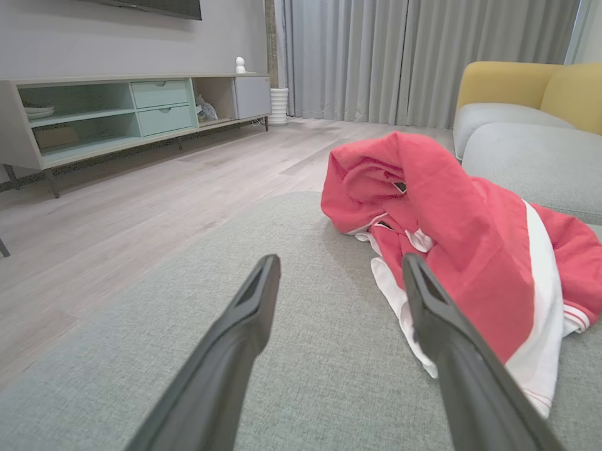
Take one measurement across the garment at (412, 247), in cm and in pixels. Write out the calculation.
Real size ≈ 24.2 cm
Edge pixels: (321, 198), (570, 333)
Apparent size = √((570 - 321)² + (333 - 198)²) = 283 px
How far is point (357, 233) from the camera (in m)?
0.338
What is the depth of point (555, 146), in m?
0.881
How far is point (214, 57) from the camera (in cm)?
246.3
